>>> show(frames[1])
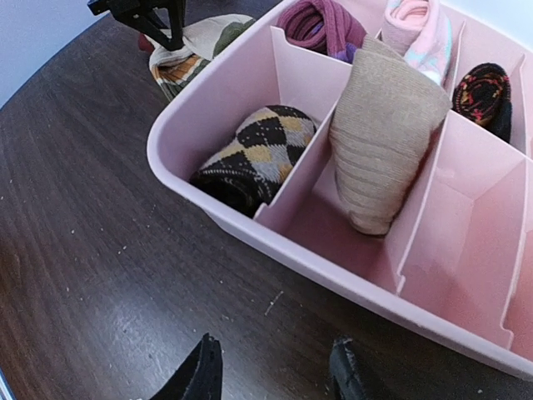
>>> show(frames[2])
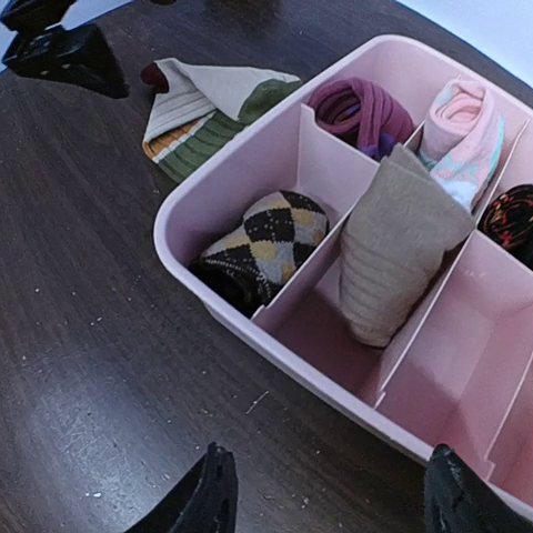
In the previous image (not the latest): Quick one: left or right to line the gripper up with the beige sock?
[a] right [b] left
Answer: a
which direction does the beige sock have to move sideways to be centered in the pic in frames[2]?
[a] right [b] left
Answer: b
